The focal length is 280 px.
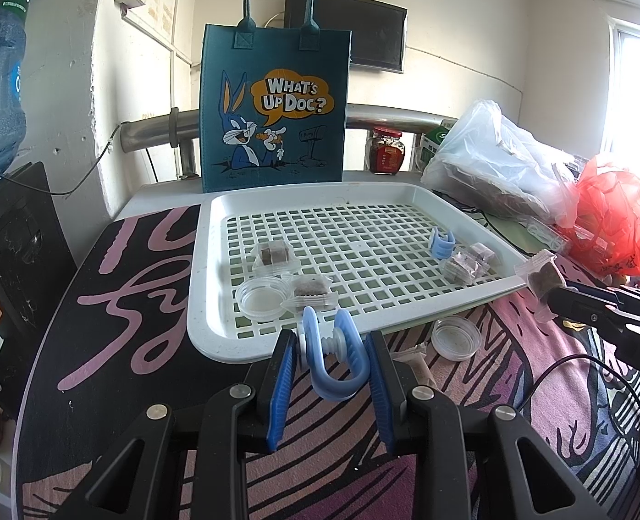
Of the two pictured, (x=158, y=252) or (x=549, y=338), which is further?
(x=158, y=252)

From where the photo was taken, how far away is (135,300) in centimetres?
21.4

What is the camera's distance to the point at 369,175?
0.568m

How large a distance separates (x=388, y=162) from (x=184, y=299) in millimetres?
497

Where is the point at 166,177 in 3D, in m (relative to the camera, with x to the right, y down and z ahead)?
(-0.446, -0.239, 0.707)

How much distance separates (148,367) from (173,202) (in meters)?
0.315

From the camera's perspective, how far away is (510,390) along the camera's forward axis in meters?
0.155

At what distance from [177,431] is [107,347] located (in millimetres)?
164

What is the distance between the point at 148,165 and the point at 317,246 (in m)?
0.559

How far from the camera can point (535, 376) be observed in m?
0.162

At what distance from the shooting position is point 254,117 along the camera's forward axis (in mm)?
423

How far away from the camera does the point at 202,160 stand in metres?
0.421

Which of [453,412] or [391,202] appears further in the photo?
[391,202]

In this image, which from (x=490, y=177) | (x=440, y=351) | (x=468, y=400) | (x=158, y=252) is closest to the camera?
(x=468, y=400)

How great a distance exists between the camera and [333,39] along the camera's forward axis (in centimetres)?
37.4

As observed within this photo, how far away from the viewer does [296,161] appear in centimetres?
47.8

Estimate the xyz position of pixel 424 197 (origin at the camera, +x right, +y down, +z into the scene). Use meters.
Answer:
(0.153, -0.092, 0.388)

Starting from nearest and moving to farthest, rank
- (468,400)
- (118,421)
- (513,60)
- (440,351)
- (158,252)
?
1. (118,421)
2. (468,400)
3. (440,351)
4. (158,252)
5. (513,60)

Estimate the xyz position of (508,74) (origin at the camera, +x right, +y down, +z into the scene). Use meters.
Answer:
(1.553, -1.569, 1.577)

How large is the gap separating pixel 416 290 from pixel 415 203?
0.210 m

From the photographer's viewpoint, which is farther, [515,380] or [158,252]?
[158,252]

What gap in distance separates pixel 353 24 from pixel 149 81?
125.2 centimetres

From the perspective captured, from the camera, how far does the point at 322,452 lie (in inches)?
5.03
